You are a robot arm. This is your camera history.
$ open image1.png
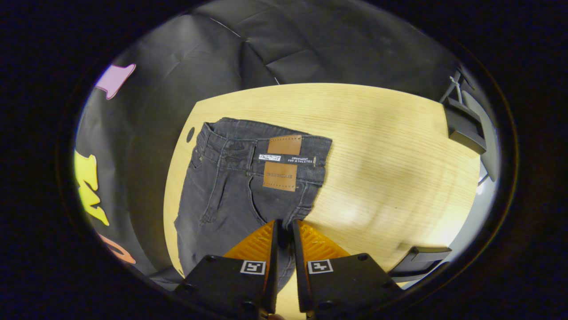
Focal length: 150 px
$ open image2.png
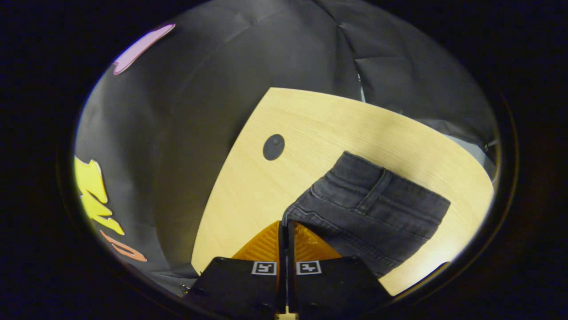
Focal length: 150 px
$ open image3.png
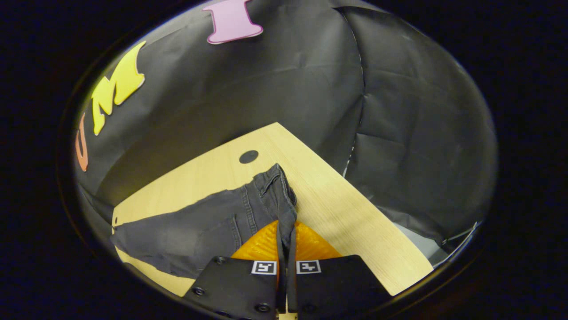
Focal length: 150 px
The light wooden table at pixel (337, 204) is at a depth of 19.7 centimetres.
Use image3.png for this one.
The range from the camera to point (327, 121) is 51.3 centimetres.
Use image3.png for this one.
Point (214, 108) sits 35.5 centimetres from the camera.
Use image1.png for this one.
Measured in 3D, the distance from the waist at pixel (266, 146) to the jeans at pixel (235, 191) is 8.1 centimetres.
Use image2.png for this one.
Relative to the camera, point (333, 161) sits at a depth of 19.1 centimetres.
